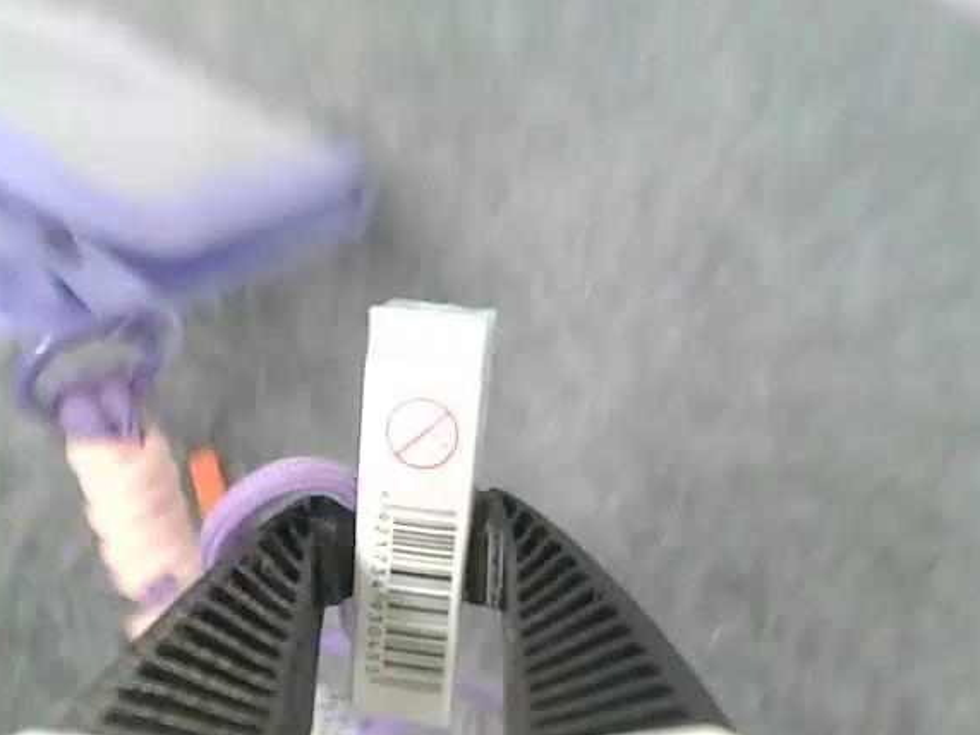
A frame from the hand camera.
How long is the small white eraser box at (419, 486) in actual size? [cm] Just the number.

6.5

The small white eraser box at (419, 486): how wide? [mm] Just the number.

17

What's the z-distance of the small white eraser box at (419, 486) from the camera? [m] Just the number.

0.113

